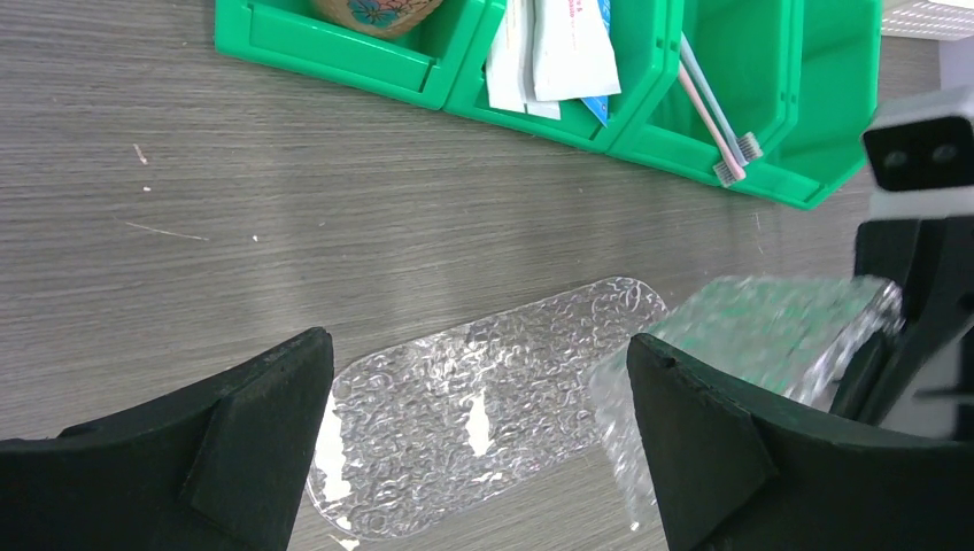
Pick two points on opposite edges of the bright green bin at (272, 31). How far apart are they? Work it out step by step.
True size ~ 11.9 cm
Opposite edges: (227, 54), (464, 54)
Apparent size = 464 - 227 = 237 px
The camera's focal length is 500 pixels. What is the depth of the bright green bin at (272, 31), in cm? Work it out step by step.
Depth = focal length * true size / apparent size = 500 * 11.9 / 237 = 25.1 cm
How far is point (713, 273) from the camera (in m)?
0.435
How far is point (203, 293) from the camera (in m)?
0.262
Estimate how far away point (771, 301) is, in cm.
21.4
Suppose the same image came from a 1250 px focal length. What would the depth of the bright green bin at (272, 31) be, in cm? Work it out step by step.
Depth = focal length * true size / apparent size = 1250 * 11.9 / 237 = 62.8 cm
